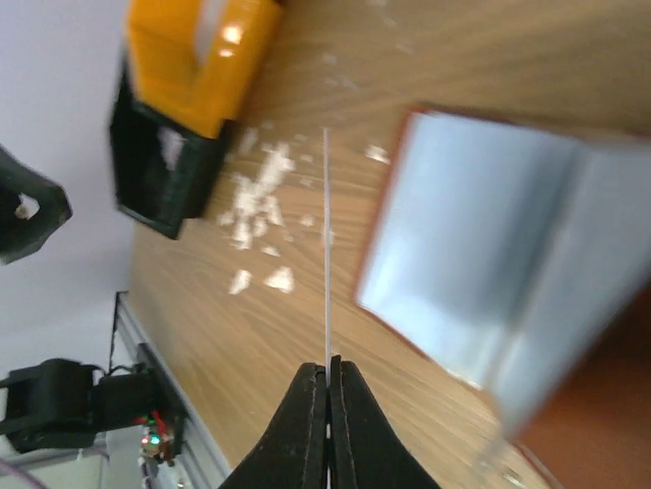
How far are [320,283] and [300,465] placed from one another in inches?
7.55

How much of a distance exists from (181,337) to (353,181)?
0.320 m

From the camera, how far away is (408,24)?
0.655 feet

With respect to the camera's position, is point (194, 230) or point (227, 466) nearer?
point (227, 466)

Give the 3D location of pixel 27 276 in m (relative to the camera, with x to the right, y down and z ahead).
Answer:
(-0.493, 0.050, 0.648)

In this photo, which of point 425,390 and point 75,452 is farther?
point 75,452

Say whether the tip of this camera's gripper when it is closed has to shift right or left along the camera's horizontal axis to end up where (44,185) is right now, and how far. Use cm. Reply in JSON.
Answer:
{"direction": "left", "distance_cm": 13.4}

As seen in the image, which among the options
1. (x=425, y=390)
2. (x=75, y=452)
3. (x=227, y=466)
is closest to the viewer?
(x=425, y=390)

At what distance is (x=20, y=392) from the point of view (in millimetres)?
401

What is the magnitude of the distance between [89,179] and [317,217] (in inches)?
22.88

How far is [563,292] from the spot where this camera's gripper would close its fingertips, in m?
0.085

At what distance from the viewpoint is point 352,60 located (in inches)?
9.20

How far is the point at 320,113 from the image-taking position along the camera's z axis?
257 mm

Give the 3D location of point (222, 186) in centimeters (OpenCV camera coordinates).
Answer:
(-10.0, -5.6, 37.9)

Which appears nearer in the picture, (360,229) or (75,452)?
(360,229)

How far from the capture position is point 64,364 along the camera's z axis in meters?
0.435

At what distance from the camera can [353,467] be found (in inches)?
2.15

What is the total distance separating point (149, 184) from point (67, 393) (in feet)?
0.776

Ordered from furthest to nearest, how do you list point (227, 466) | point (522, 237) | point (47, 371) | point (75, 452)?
1. point (75, 452)
2. point (47, 371)
3. point (227, 466)
4. point (522, 237)

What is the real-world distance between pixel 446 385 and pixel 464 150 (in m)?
0.098

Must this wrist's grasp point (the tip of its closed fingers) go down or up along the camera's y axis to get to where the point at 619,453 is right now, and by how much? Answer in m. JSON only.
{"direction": "down", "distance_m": 0.029}

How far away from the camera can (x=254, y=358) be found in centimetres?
30.9

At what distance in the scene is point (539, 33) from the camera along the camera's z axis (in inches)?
5.76

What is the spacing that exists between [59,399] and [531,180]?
0.477m

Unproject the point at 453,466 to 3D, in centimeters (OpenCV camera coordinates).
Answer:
(5.3, 9.2, 16.5)

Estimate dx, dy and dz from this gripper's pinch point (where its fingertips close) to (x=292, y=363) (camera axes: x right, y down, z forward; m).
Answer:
(-0.024, 0.045, 0.171)

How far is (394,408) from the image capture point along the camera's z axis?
19.3cm
